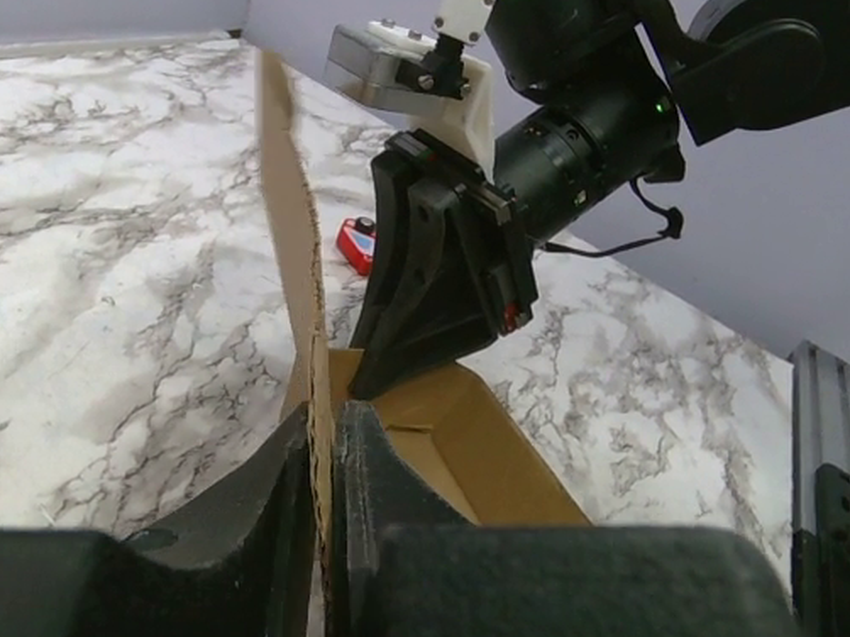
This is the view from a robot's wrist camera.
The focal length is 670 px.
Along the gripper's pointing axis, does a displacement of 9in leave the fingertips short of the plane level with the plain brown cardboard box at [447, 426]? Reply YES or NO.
NO.
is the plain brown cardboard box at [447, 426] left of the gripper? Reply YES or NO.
NO.
